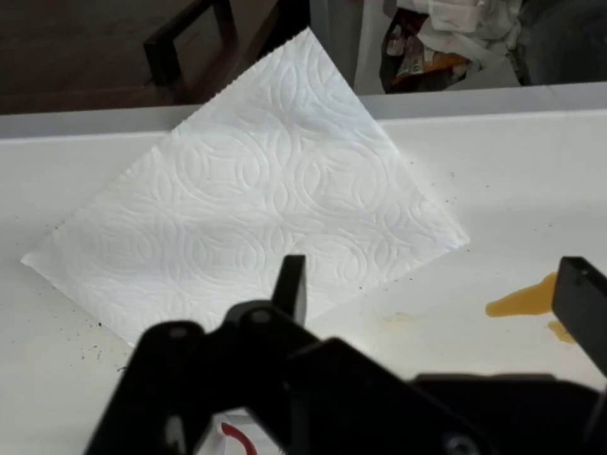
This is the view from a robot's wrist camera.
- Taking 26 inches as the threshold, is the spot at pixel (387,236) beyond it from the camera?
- no
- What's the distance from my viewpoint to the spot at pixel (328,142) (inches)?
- 11 inches
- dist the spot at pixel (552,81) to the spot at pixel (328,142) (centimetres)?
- 46 centimetres
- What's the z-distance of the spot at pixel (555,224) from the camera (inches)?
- 12 inches
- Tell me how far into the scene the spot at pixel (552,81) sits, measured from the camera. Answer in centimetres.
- 59 centimetres
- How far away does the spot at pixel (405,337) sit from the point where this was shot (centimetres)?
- 38 centimetres
